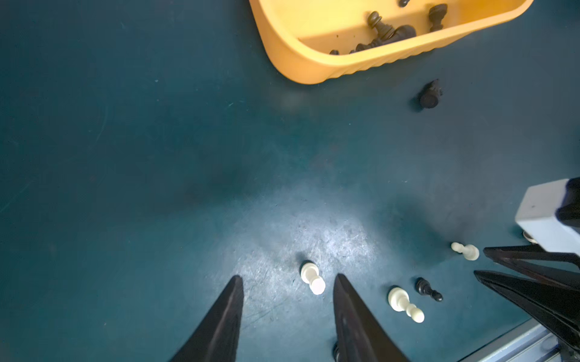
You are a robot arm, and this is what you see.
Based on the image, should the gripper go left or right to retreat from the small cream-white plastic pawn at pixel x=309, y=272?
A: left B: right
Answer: A: left
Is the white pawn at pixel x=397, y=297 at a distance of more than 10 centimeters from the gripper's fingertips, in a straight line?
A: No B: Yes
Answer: B: Yes
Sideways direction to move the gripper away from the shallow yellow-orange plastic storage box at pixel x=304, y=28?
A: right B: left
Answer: B: left
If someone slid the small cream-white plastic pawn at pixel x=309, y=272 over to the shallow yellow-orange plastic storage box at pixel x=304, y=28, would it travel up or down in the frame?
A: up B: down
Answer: A: up
